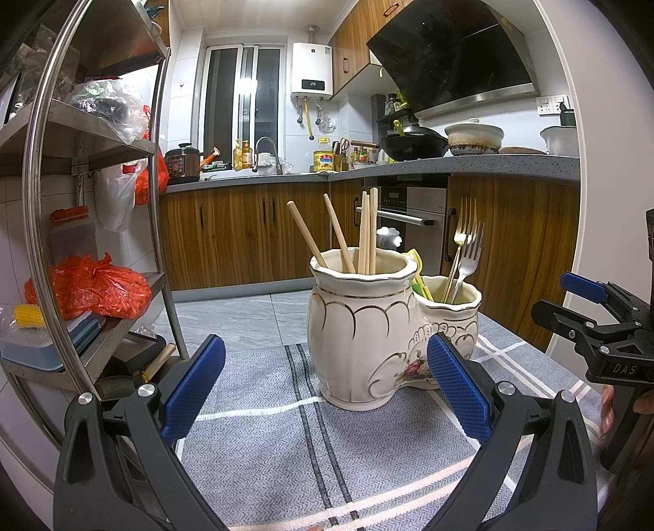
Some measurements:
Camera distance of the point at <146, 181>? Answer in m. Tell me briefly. It's about 1.0 m away.
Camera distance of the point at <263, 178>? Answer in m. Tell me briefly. It's about 1.4 m away.
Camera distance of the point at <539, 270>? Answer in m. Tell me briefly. It's about 0.4 m away.
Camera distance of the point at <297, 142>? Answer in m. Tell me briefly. It's about 1.9 m away.
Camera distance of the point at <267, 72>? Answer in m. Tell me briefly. It's about 1.8 m away.
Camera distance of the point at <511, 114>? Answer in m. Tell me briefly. It's about 0.7 m away.
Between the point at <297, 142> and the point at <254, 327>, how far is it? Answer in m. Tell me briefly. 1.5 m or so.
